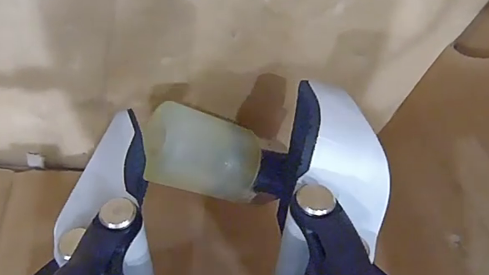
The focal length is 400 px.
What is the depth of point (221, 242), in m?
0.147
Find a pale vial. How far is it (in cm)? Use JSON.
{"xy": [197, 158], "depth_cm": 12.0}
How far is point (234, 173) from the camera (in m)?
0.123
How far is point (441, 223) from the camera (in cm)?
12.7
